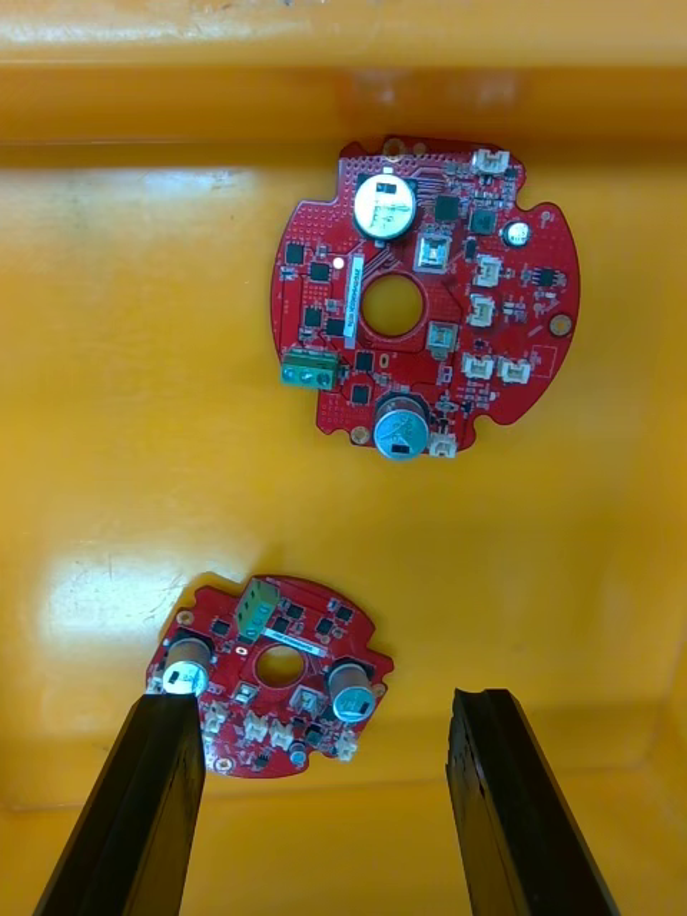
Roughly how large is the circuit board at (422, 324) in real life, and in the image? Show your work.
Real size: about 8.8 cm
Endpoints: (410, 457), (439, 140)
Size in the image = sqrt((439 - 410)^2 + (457 - 140)^2) = 318 px
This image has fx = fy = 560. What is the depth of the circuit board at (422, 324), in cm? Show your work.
Depth = focal length * real size / size in the image = 560 * 8.8 / 318 = 15.5 cm
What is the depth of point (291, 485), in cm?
19.9
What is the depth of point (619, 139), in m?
0.16
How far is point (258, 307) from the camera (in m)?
0.17
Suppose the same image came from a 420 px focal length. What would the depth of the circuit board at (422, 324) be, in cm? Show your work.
Depth = focal length * real size / size in the image = 420 * 8.8 / 318 = 11.6 cm
